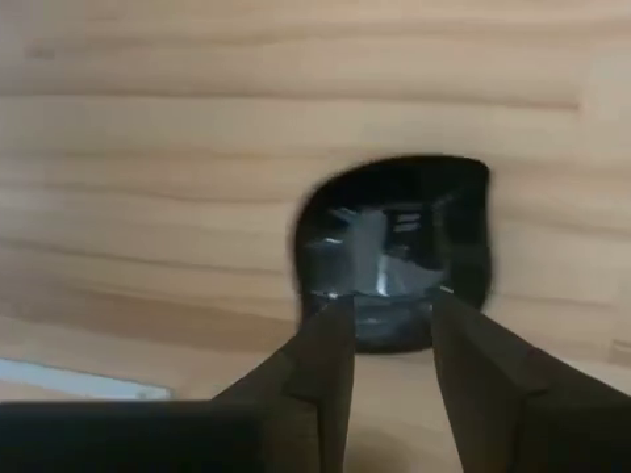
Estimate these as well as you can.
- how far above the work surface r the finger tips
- The drop is 9.9 cm.
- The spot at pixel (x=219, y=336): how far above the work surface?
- Its height is 0.0 cm.
